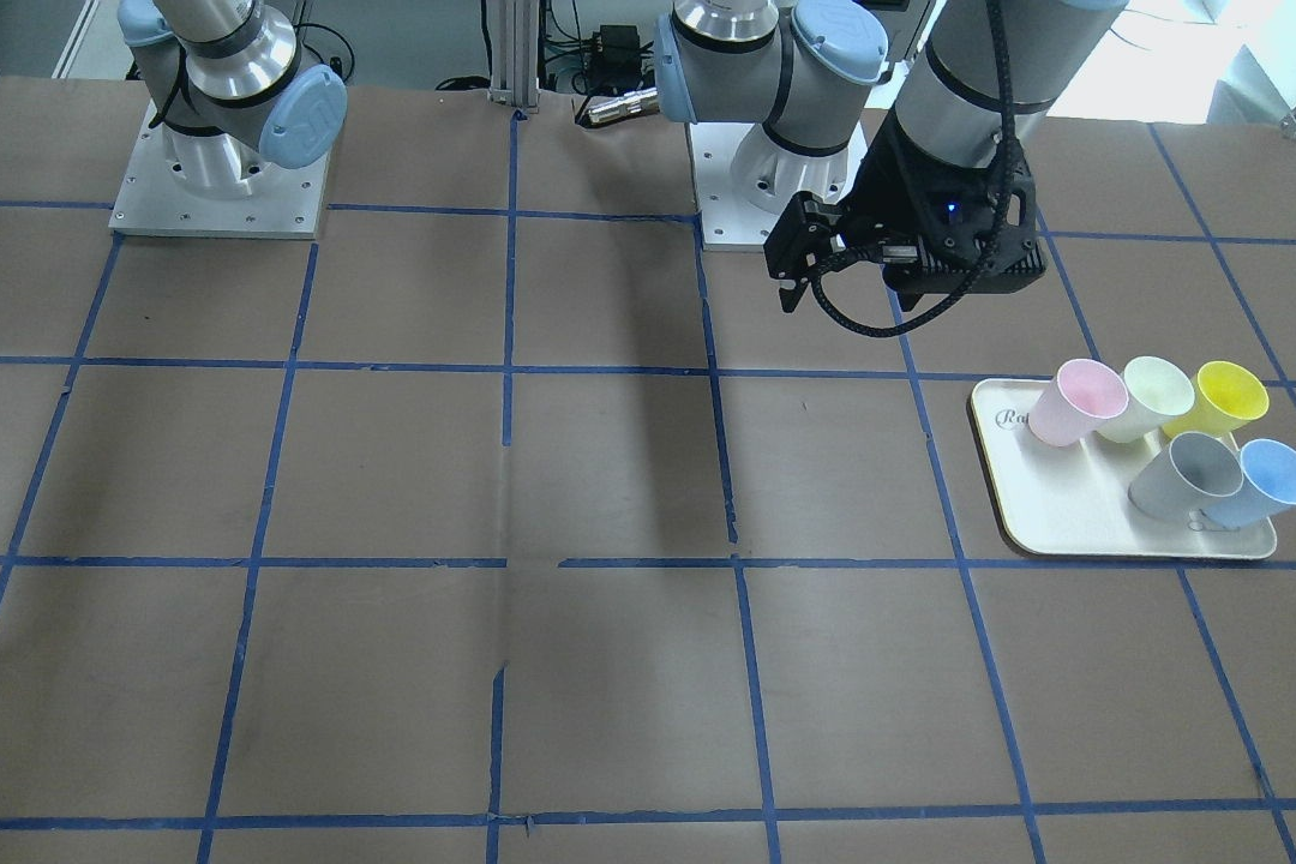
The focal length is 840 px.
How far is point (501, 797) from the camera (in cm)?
74.1
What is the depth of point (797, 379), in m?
0.983
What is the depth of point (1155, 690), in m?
0.821
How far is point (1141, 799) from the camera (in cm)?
76.8
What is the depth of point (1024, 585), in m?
0.866
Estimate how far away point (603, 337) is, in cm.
100.0
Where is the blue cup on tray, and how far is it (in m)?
(1276, 479), 0.883 m
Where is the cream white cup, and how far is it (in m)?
(1158, 390), 0.935 m
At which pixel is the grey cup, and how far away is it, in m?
(1195, 471), 0.886 m
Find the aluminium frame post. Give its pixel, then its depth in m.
(515, 24), 1.090 m
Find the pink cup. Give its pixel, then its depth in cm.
(1084, 394), 93.4 cm
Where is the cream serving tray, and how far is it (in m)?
(1071, 501), 0.915 m
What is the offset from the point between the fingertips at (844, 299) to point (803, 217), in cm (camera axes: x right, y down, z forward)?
-5.8, -3.5, -9.8
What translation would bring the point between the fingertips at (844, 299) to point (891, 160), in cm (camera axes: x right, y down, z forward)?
-2.1, -5.6, -14.7
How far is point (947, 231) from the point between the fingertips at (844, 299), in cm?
17.9
